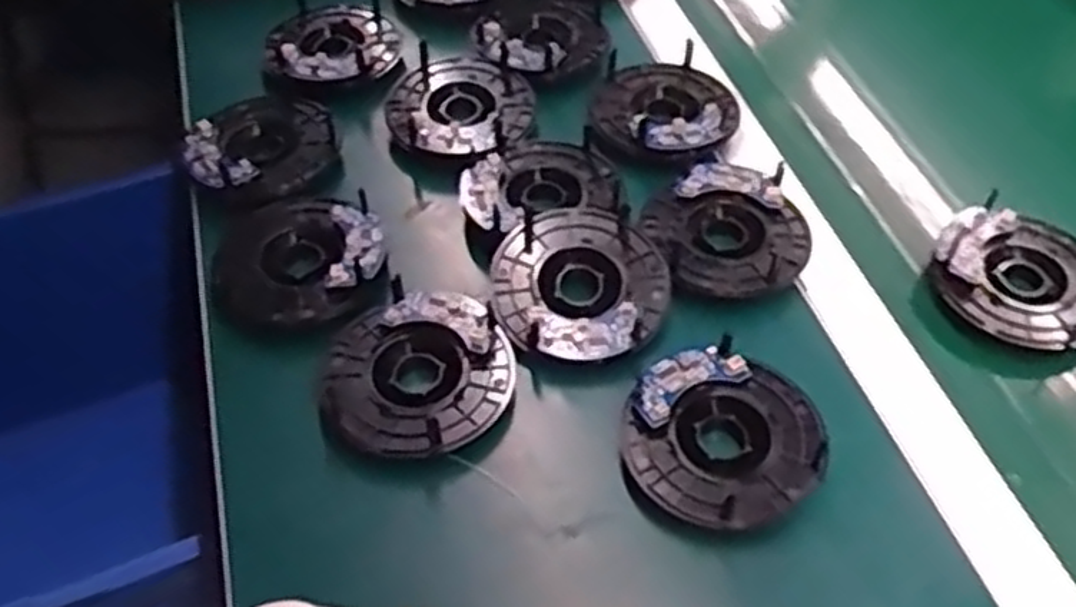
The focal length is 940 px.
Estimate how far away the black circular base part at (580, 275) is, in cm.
55.3
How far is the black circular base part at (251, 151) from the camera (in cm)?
63.0
